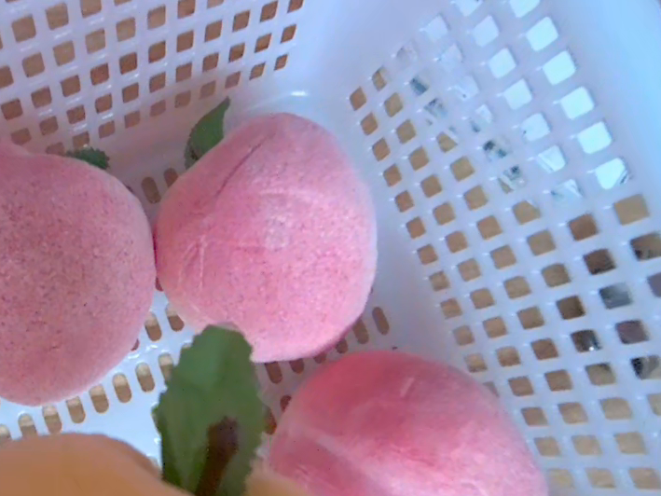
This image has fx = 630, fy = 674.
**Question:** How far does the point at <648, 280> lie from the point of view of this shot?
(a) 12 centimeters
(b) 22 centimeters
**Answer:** (b) 22 centimeters

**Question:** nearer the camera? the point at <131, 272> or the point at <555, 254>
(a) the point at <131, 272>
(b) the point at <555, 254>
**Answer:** (a) the point at <131, 272>

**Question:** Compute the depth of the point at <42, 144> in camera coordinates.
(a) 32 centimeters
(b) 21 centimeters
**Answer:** (b) 21 centimeters

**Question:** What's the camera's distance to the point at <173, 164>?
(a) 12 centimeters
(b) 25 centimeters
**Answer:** (b) 25 centimeters

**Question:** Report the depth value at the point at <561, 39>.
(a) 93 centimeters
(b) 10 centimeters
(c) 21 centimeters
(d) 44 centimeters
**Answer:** (c) 21 centimeters

